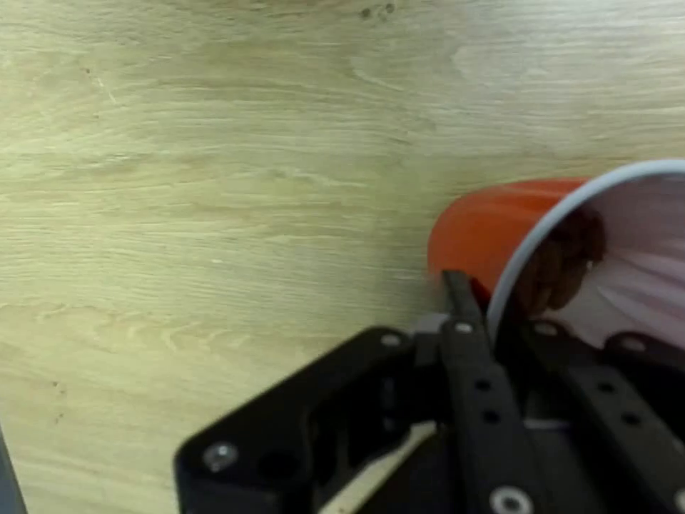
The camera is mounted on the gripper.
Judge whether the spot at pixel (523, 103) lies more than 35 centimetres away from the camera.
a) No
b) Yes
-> a
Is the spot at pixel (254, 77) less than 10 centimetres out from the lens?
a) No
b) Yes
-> a
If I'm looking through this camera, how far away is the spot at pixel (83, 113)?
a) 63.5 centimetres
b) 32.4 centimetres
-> b
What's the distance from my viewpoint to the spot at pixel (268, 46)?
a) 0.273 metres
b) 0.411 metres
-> a
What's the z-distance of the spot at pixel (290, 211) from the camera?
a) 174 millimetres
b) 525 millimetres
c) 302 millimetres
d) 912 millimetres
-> c
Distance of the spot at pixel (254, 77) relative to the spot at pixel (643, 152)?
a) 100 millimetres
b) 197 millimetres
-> b
